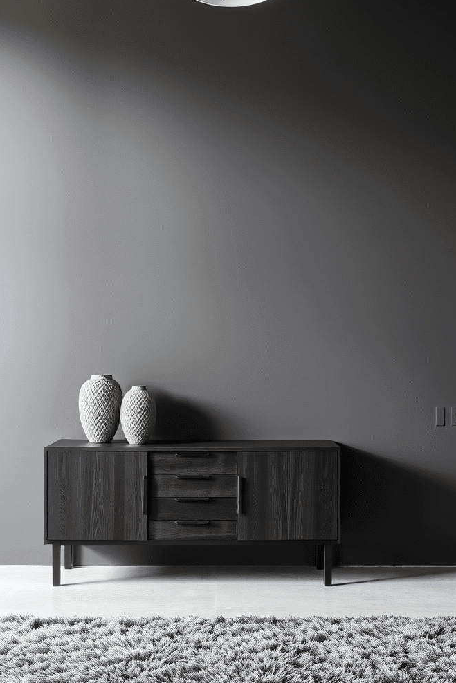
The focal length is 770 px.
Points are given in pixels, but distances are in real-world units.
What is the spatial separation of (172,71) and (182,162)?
1.46 feet

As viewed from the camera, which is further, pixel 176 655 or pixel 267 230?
pixel 267 230

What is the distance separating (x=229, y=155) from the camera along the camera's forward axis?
3.81 m

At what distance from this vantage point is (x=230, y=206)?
3799 mm

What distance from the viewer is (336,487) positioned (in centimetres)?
336

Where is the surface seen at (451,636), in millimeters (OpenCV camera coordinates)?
(763, 1006, 2560)

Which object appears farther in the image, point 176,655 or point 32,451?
point 32,451

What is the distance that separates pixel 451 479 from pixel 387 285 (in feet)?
3.30

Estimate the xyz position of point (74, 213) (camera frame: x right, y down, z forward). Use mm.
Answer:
(-750, -620, 3789)

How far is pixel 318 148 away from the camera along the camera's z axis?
3.82 meters

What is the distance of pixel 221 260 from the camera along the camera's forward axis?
12.4 ft

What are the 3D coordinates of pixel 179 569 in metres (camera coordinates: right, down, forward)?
(-0.23, 1.10, 3.63)

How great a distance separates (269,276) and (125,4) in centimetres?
150

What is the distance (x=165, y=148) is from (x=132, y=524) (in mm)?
1816

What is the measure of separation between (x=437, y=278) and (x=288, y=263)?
2.41 feet

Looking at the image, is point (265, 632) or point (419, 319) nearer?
point (265, 632)

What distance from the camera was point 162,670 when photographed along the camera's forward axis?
2226mm

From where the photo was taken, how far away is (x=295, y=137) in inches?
150

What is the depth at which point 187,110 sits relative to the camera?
3824mm

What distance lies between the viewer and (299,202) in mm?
3804

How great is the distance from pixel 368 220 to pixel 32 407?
188 centimetres
